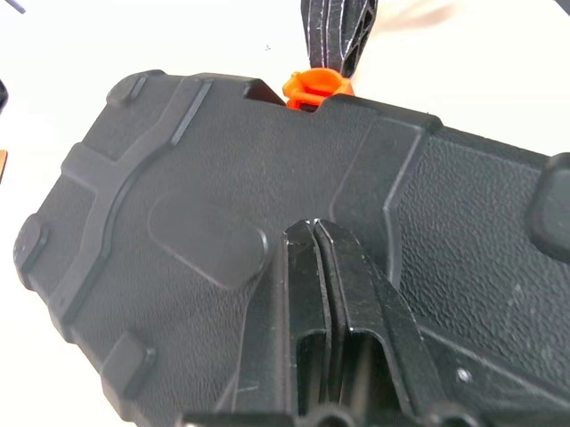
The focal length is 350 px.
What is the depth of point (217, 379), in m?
0.10
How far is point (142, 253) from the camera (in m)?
0.14
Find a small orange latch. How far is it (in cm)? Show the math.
Location: (307, 88)
Endpoints: (286, 96), (346, 78)
Size in the image = sqrt((346 - 286)**2 + (96 - 78)**2) = 63 px
True size ~ 2.5 cm
Distance from the camera = focal length * true size / size in the image = 350 * 2.5 / 63 = 13.9 cm
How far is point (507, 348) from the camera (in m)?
0.08
